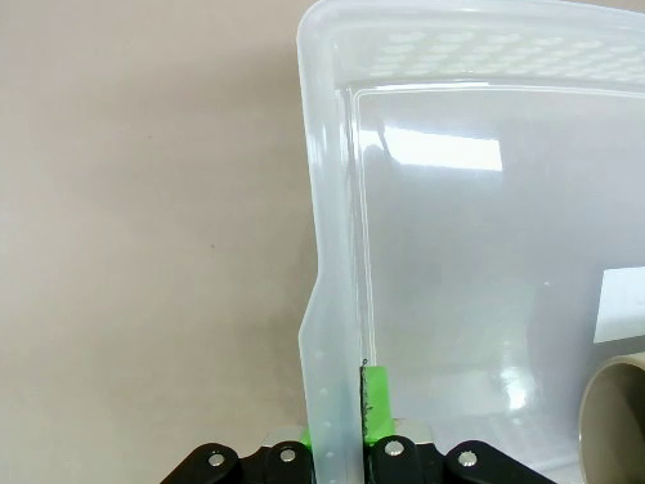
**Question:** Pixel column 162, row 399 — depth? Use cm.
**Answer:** ~21.3 cm

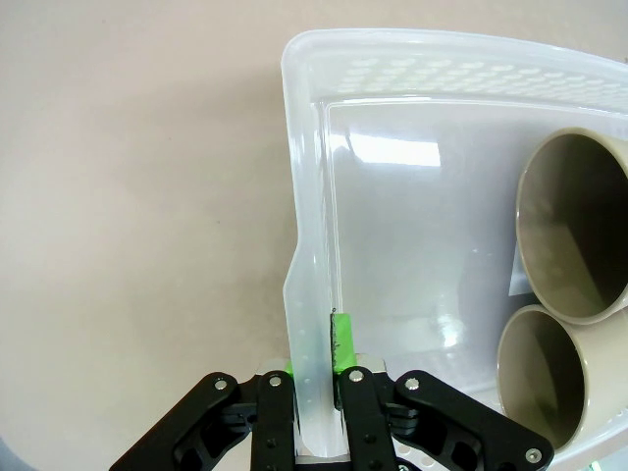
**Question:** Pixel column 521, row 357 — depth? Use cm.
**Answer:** ~17.1 cm

